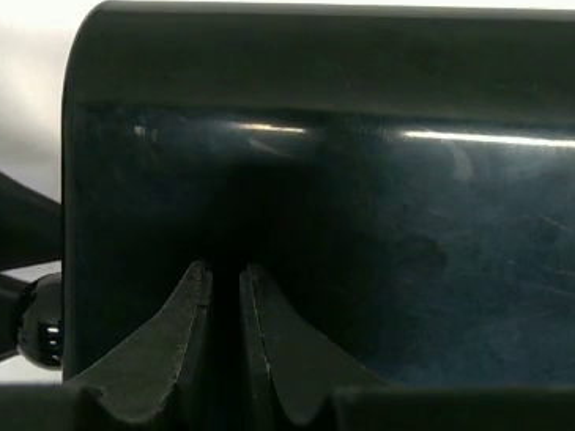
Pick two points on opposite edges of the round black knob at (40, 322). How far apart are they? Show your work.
Real size ~ 2.6 cm
Endpoints: (40, 279), (40, 365)
Size in the image = 365 - 279 = 86 px
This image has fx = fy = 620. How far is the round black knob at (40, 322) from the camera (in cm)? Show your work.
Depth = focal length * real size / size in the image = 620 * 2.6 / 86 = 18.7 cm
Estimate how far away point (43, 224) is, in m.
0.256
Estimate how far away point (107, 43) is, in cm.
15.2
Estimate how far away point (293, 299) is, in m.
0.148
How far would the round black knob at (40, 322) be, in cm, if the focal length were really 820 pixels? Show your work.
Depth = focal length * real size / size in the image = 820 * 2.6 / 86 = 24.8 cm
